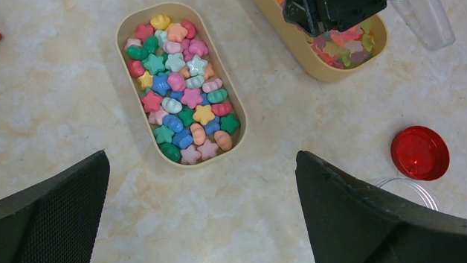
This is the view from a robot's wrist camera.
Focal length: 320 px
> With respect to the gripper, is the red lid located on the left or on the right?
right
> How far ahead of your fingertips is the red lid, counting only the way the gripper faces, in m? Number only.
0.137
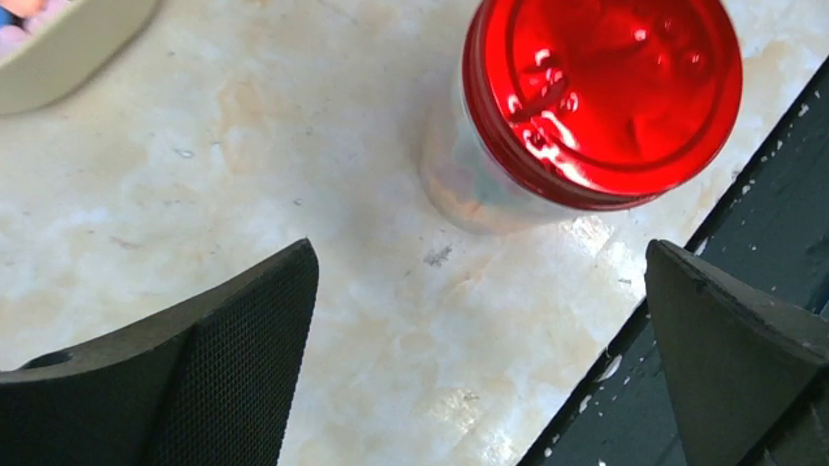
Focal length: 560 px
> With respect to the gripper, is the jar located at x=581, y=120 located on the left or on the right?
right
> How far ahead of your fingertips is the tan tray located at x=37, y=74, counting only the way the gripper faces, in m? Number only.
0.062
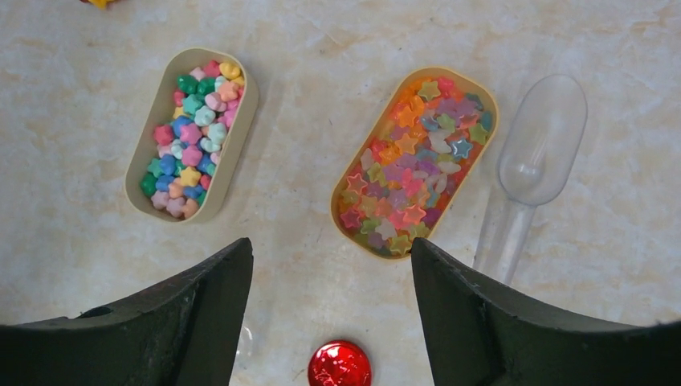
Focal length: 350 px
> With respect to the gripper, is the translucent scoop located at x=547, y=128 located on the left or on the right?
right
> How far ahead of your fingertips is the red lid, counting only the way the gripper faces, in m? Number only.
0.013
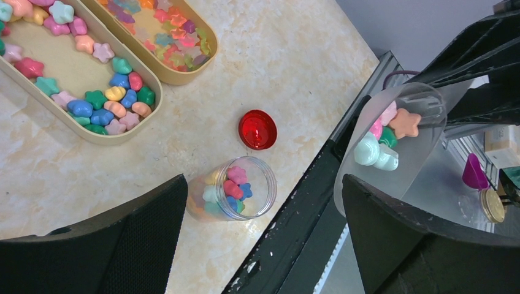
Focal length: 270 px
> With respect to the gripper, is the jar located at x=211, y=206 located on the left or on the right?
left
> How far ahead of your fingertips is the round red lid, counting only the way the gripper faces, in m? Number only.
0.215
